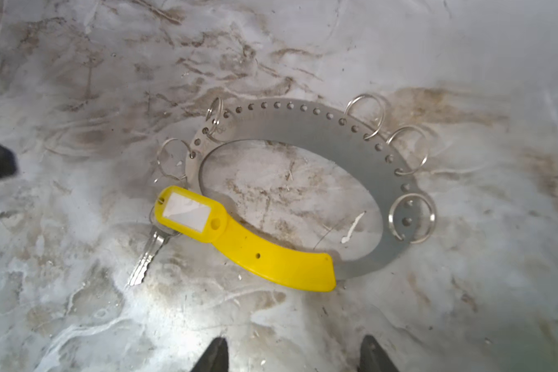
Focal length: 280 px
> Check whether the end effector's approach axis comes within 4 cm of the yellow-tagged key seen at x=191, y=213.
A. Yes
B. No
B
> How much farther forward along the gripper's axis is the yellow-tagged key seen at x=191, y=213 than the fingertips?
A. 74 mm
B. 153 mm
A
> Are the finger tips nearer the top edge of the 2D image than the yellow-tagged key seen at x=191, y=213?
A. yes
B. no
B
